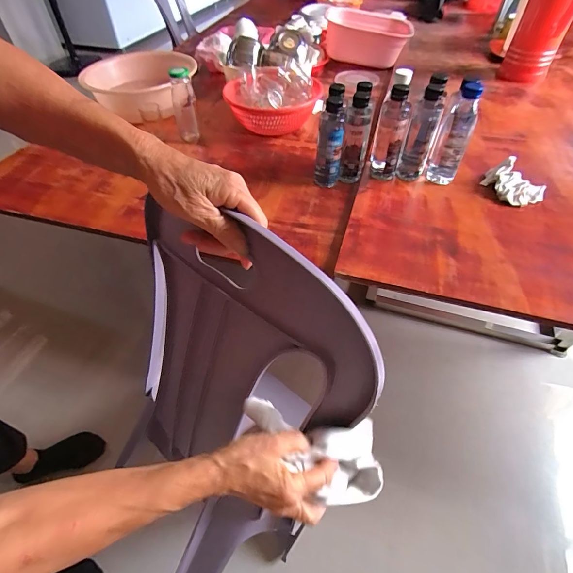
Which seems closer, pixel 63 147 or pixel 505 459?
pixel 63 147

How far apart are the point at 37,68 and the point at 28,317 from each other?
1.51 metres

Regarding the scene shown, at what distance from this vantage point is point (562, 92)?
3.690ft

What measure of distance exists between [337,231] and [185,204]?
1.510 ft

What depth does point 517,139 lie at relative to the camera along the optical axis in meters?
0.91

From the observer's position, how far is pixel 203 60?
124.9cm

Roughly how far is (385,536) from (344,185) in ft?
2.73

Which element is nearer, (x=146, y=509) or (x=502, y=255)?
(x=146, y=509)

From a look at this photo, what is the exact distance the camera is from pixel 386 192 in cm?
76.5

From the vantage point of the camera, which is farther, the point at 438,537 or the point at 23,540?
the point at 438,537

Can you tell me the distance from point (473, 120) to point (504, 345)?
712mm

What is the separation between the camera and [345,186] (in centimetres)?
80.9

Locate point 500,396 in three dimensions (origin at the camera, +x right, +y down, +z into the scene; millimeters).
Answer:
(604, 313, 1009)

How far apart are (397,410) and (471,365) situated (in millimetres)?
272

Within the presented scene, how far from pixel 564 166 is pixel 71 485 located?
3.534 ft

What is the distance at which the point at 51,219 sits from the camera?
72.2cm

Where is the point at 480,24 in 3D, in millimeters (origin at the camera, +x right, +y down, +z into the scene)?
(892, -1212, 1708)

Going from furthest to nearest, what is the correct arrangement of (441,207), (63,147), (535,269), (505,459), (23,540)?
1. (505,459)
2. (441,207)
3. (535,269)
4. (63,147)
5. (23,540)

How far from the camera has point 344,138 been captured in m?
0.75

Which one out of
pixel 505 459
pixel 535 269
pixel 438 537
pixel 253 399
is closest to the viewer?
pixel 253 399

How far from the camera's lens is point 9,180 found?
84.3 centimetres

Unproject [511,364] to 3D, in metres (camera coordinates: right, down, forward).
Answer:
(0.677, 0.238, 1.083)

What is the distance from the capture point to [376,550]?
0.80 metres
